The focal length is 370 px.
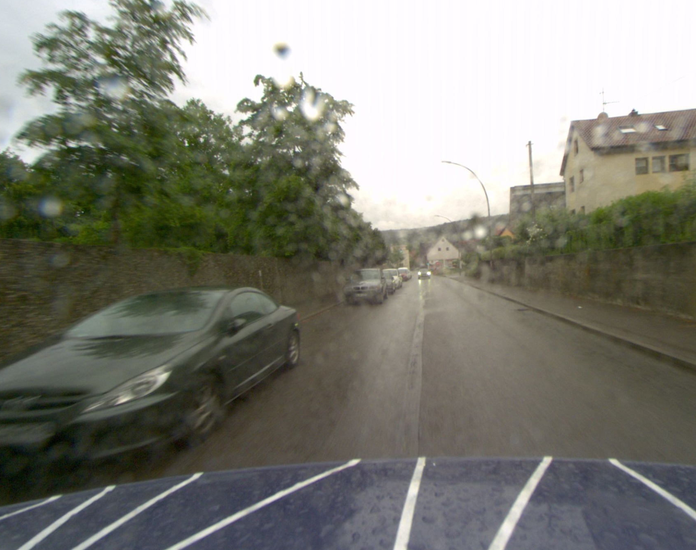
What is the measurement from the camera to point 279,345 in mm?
5731

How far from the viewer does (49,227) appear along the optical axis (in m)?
20.4

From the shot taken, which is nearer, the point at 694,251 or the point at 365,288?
the point at 694,251

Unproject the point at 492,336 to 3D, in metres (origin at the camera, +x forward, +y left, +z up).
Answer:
(8.43, -3.48, -1.49)

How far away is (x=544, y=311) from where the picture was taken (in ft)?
37.3

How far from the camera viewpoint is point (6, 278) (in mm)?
6825

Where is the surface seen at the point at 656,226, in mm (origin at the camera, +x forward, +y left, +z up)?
(8548, -8254, 1301)

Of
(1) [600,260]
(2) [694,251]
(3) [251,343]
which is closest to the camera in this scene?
(3) [251,343]

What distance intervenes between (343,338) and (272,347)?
4.12 metres

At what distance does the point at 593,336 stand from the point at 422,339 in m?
3.80

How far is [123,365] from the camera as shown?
3.63 metres

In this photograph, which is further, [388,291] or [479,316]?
[388,291]

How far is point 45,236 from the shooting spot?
66.4 feet

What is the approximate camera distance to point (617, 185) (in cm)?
2210

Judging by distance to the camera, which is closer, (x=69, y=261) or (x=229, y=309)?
(x=229, y=309)

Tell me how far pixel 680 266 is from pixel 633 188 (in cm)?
1966

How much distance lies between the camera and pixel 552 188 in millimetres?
41103

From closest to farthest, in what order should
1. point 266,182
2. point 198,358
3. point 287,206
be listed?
point 198,358
point 266,182
point 287,206

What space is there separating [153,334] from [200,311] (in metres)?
1.13

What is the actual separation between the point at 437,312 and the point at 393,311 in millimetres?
1851

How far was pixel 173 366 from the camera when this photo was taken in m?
3.72

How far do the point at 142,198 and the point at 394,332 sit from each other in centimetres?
656

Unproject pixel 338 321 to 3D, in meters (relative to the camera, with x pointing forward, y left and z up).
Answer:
(12.81, 0.19, -1.55)
